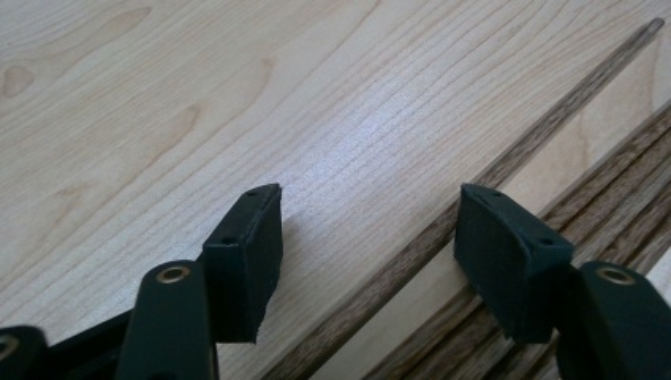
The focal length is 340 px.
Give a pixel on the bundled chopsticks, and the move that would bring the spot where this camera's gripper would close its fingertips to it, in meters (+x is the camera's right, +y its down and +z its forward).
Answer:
[617,182], offset (0.082, -0.009, -0.002)

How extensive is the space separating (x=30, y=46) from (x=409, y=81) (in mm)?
153

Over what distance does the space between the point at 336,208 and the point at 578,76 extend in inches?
4.20

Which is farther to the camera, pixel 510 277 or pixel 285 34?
pixel 285 34

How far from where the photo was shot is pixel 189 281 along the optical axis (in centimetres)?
6.2

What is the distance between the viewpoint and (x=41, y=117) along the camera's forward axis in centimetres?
12.6

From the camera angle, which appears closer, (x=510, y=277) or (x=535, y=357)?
(x=510, y=277)

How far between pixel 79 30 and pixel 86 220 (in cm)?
8.6

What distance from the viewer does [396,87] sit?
129 mm

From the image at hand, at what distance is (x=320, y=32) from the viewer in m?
0.140

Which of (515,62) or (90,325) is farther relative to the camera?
(515,62)

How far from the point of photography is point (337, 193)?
0.114 meters

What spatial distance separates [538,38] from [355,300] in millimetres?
126

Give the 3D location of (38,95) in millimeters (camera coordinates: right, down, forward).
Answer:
(-113, -36, 130)

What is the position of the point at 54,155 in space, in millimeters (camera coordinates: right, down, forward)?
(-99, -12, 120)

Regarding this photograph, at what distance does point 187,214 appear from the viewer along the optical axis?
112 mm

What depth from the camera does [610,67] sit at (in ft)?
0.433

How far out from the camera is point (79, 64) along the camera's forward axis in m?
0.135
